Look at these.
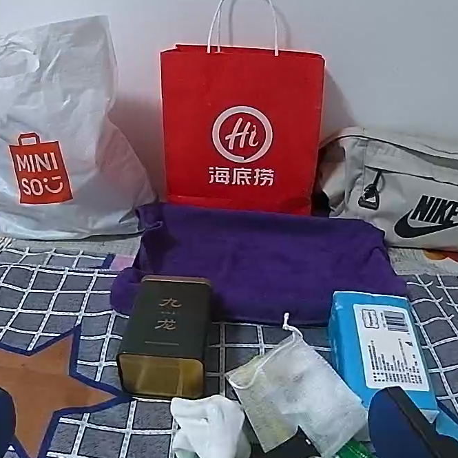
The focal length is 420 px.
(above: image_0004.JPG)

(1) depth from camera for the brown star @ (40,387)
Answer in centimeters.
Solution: ~40.1 centimeters
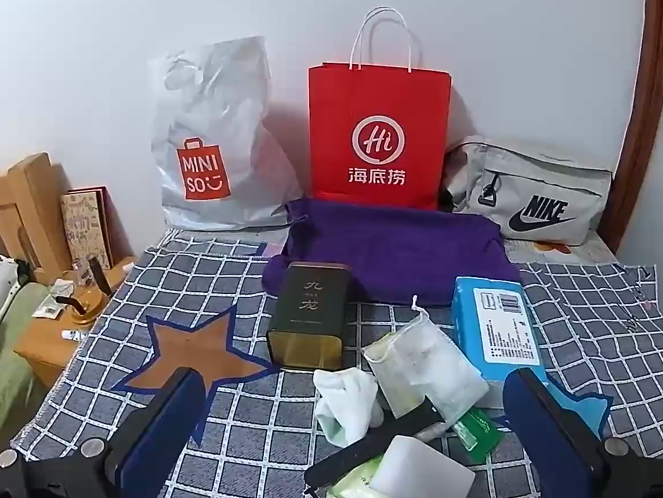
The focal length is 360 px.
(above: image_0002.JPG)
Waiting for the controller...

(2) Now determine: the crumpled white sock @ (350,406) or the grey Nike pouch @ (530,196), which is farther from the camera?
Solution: the grey Nike pouch
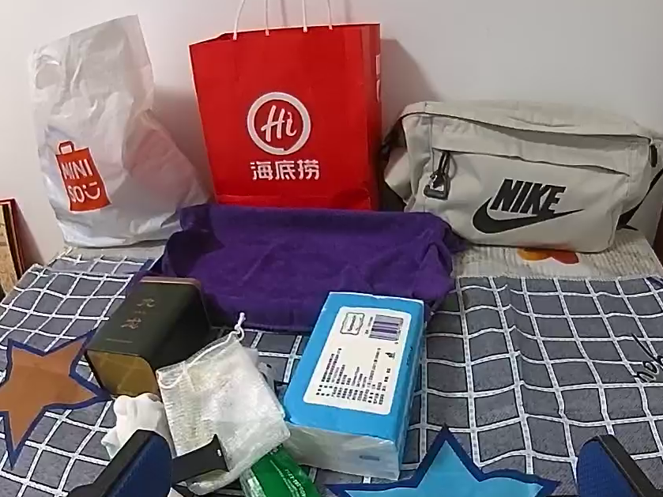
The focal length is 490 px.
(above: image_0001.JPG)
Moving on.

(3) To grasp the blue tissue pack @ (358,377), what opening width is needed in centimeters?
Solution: ~9.2 centimeters
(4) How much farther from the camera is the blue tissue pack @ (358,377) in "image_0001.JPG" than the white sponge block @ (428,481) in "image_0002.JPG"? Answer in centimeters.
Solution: 12.4 centimeters
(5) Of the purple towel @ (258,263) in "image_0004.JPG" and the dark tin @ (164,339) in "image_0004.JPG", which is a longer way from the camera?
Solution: the purple towel
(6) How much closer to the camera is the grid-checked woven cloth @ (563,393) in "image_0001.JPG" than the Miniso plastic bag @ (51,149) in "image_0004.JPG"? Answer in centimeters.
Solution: 10.8 centimeters
